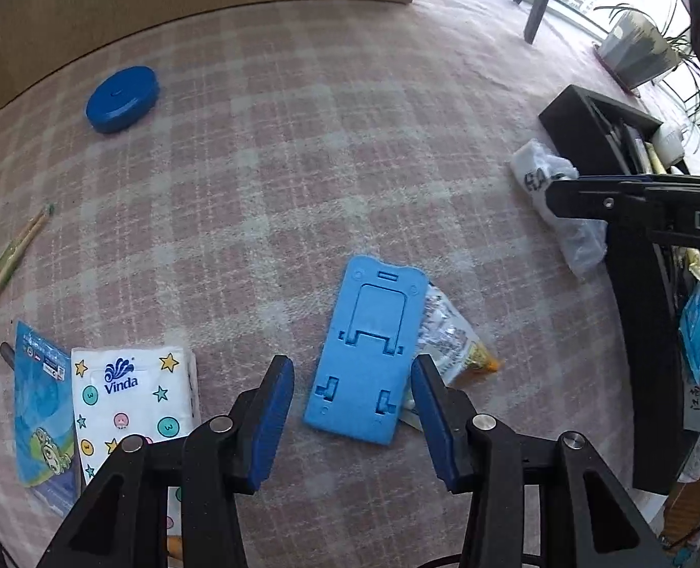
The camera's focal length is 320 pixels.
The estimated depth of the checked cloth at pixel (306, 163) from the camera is 147 mm.
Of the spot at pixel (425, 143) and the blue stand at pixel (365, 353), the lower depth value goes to the blue stand at pixel (365, 353).
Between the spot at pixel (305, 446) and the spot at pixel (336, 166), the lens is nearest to the spot at pixel (305, 446).
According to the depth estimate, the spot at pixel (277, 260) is 135 mm from the camera.
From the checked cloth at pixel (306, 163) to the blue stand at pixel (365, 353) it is 95 mm.
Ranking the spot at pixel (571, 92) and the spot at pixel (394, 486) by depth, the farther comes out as the spot at pixel (571, 92).
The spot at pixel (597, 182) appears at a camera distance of 105 mm.
